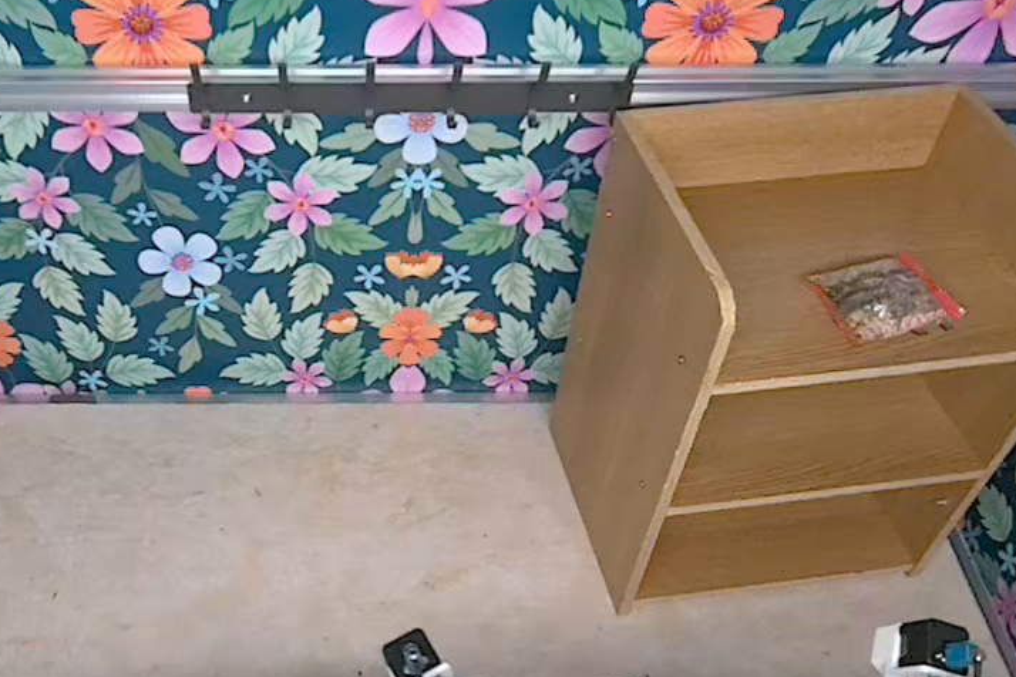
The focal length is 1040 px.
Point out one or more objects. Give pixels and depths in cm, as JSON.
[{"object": "wooden shelf cabinet", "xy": [784, 352], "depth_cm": 81.8}]
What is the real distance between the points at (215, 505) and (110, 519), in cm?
11.5
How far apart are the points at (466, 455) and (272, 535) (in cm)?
24.0
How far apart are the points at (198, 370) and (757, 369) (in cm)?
66.9
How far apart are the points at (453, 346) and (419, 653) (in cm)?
61.5
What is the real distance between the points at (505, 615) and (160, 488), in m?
0.402
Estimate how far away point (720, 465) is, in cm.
93.5
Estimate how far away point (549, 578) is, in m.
1.075
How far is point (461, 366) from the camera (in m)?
1.232
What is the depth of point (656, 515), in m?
0.916
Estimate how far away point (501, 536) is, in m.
1.112
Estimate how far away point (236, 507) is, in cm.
113.9
